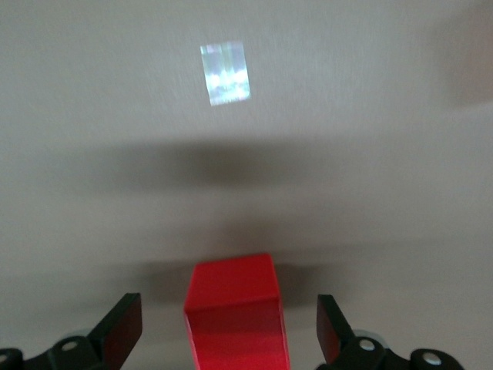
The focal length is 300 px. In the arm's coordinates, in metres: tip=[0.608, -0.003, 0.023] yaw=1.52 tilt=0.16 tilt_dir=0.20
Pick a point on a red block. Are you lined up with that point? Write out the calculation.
Red block: pixel (233, 306)
Going straight down, the gripper lands at: (230, 301)
Error right in the image ≈ 0.003 m
Error up in the image ≈ 0.007 m
Image right, in the arm's axes = (cos(yaw), sin(yaw)) = (cos(1.52), sin(1.52)) = (0.051, 0.999)
Image up, in the arm's axes = (-sin(yaw), cos(yaw)) = (-0.999, 0.051)
Move = error right * image right + error up * image up = 0.003 * (0.051, 0.999) + 0.007 * (-0.999, 0.051) = (-0.007, 0.003) m
New position = tip + move = (0.608, -0.003) + (-0.007, 0.003) = (0.601, 0.000) m
Length of the move = sqrt((-0.007)^2 + 0.003^2) = 0.008 m
Lined up (within 0.02 m)? 0.008 < 0.02, so yes
